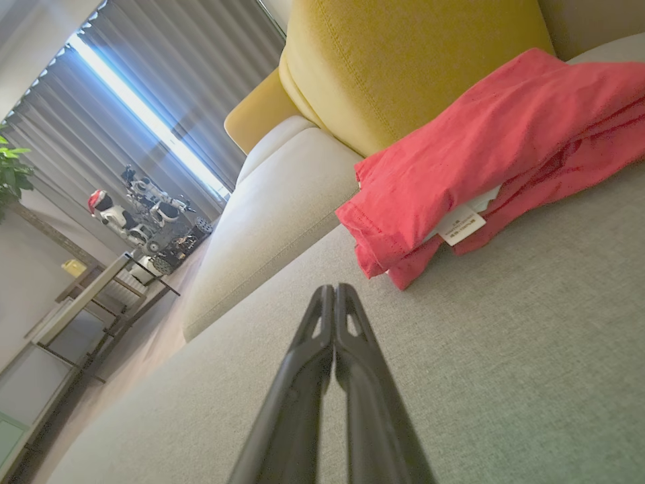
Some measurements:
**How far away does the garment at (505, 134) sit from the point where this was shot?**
About 8.2 inches

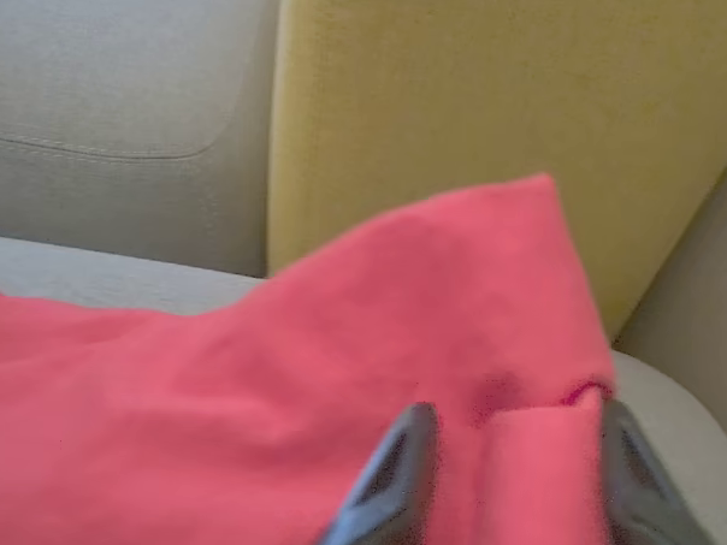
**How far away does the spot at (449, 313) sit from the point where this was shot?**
About 4.5 inches

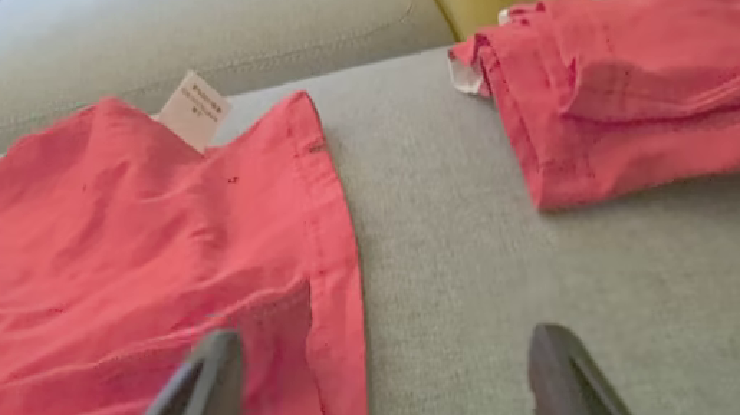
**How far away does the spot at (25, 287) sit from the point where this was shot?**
About 10.3 inches

